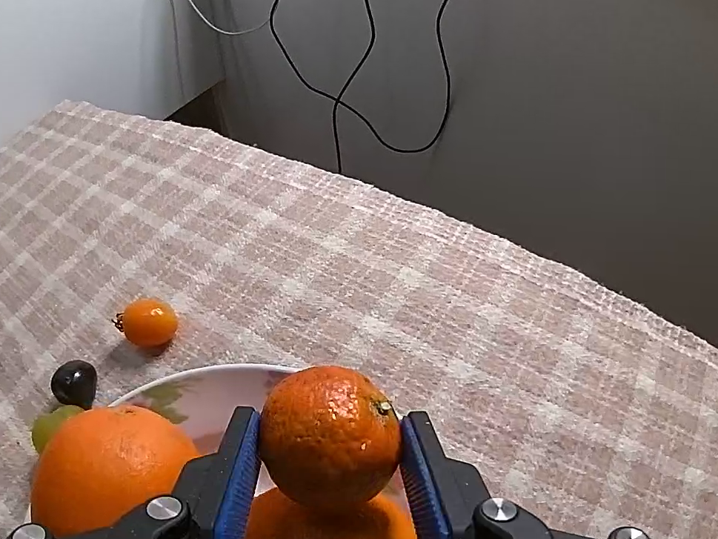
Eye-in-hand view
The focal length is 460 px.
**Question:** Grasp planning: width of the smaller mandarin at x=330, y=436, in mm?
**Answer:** I'd estimate 35 mm.

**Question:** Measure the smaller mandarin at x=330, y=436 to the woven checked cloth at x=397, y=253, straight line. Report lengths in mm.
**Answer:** Around 169 mm, point to point.

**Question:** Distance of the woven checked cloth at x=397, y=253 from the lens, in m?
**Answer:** Estimated at 0.257 m.

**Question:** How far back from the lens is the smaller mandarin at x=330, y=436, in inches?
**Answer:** 4.1 in, roughly.

